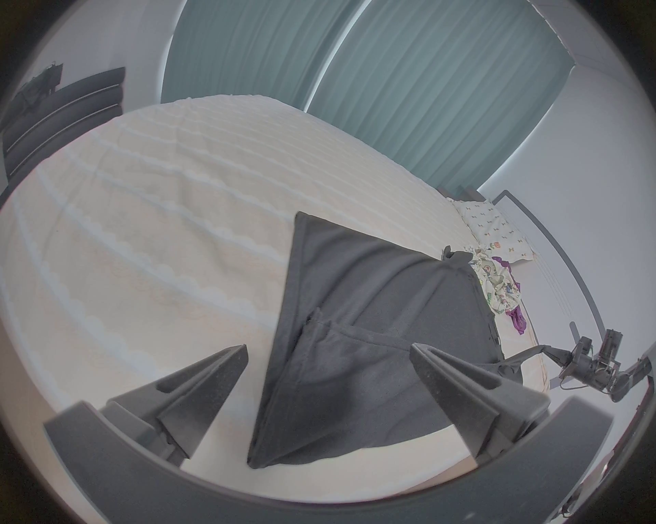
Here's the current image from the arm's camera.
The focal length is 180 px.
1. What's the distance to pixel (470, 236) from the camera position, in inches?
34.9in
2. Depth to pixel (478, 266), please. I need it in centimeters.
49.1cm
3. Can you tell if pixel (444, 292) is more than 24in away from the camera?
No
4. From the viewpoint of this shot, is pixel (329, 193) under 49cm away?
Yes
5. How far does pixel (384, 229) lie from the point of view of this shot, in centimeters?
36.8cm
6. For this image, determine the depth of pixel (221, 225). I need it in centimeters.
18.9cm
